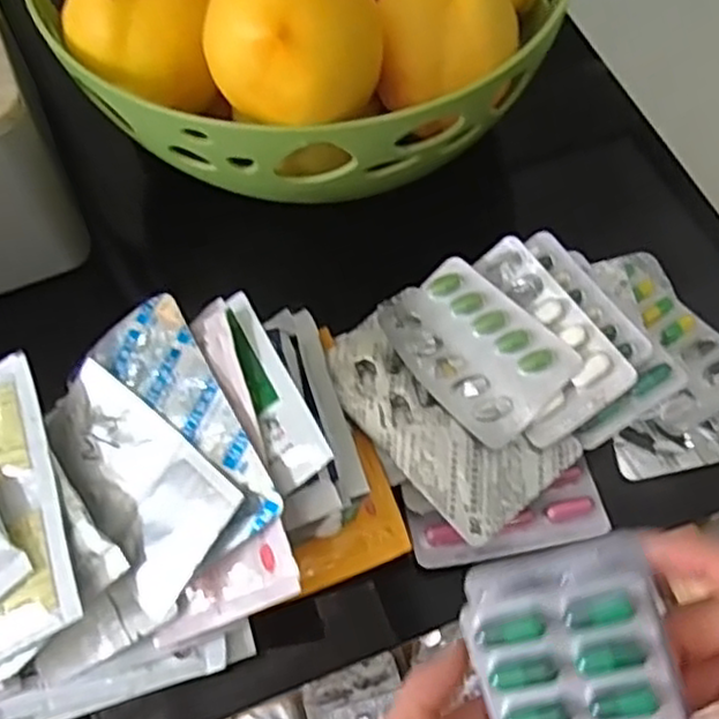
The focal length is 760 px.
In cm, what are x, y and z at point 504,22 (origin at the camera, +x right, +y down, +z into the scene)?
(6.2, -14.3, 32.3)

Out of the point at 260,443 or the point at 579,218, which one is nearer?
the point at 260,443

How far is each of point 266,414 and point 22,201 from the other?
151 millimetres

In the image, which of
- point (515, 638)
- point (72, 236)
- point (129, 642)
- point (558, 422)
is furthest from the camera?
point (72, 236)

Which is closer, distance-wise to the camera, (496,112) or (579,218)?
(496,112)

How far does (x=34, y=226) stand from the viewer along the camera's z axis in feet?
1.168

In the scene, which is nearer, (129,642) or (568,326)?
(129,642)

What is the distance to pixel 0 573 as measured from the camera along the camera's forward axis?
0.274m

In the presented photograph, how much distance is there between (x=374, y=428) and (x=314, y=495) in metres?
0.044

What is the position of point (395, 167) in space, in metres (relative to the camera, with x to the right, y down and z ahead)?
(0.016, -0.083, 0.329)

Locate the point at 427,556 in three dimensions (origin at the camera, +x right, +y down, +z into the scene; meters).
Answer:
(0.028, 0.082, 0.310)

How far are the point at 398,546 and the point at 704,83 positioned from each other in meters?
0.874

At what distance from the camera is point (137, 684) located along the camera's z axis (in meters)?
0.294

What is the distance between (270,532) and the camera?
27.4cm

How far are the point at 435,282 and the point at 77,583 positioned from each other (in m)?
0.189

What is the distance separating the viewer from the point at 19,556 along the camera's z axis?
274 mm

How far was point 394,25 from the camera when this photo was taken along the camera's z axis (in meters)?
0.315

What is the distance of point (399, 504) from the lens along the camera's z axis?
31.5 cm

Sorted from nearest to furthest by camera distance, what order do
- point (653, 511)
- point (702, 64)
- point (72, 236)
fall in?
point (72, 236) < point (653, 511) < point (702, 64)

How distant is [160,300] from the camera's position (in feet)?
1.041

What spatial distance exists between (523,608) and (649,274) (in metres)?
0.207

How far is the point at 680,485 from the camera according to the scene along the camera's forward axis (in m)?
0.684

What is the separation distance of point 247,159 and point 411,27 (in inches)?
3.39
